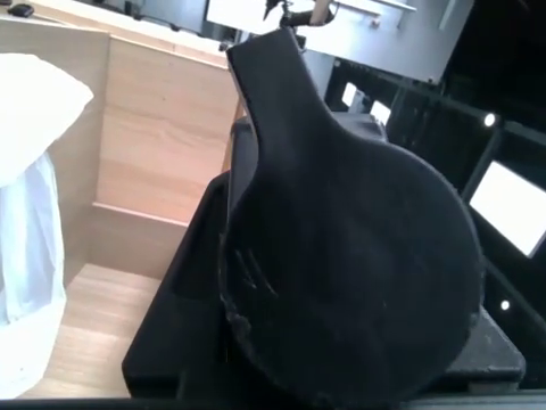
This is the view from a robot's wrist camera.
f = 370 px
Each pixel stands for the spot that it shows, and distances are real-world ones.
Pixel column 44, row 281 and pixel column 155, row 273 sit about 0.351m from each other.
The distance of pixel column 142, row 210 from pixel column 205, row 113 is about 0.234m.
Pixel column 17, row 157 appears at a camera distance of 0.262m.
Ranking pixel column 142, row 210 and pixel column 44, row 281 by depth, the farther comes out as pixel column 142, row 210.
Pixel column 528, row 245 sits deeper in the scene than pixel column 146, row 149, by 2.167m.
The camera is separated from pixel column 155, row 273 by 0.770m.
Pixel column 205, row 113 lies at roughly 0.684m from the camera.
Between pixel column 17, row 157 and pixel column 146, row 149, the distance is 0.449m.
